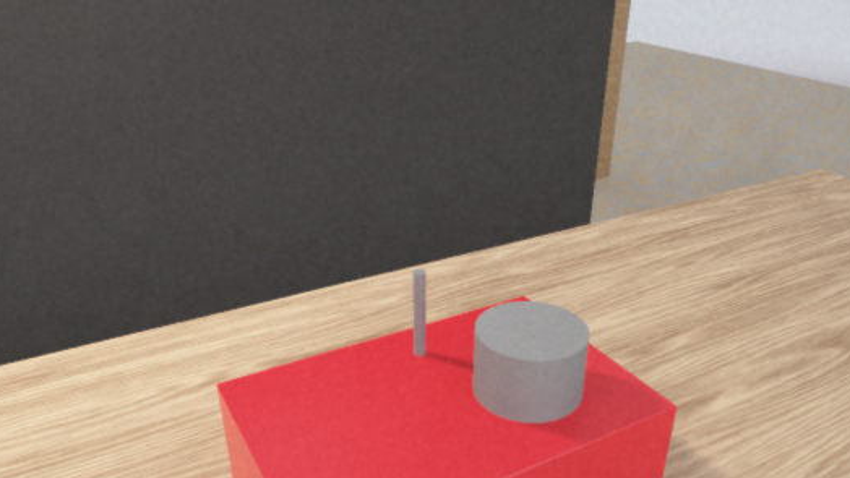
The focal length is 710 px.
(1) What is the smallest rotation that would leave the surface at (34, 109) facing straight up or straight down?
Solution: 90 degrees.
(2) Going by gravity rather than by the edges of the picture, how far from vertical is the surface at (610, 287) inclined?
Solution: 90 degrees.
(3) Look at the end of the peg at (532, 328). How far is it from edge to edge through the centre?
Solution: 4.2 cm.
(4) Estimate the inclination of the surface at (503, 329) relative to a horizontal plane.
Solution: 0 degrees.
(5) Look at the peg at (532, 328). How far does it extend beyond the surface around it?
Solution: 2.7 cm.
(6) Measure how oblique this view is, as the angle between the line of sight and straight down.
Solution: 66 degrees.
